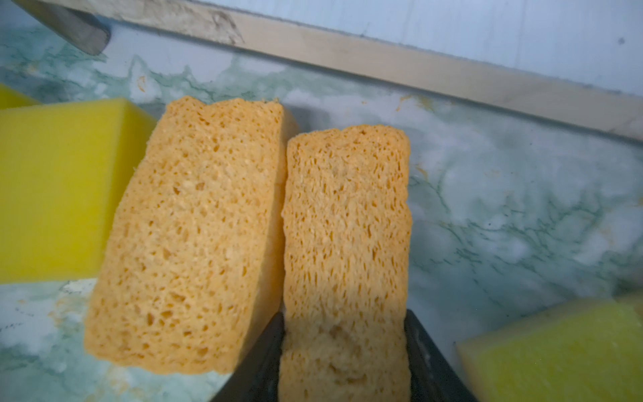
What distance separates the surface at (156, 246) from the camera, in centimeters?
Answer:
The depth of the surface at (156, 246) is 9.5 centimeters.
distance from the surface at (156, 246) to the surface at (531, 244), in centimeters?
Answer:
The surface at (156, 246) and the surface at (531, 244) are 18.0 centimeters apart.
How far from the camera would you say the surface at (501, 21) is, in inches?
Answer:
The depth of the surface at (501, 21) is 2.8 inches.
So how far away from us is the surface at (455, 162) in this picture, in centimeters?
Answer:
In camera coordinates, the surface at (455, 162) has a depth of 13.0 centimeters.
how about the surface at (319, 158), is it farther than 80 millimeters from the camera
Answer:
yes
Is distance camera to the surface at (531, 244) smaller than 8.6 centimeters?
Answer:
no
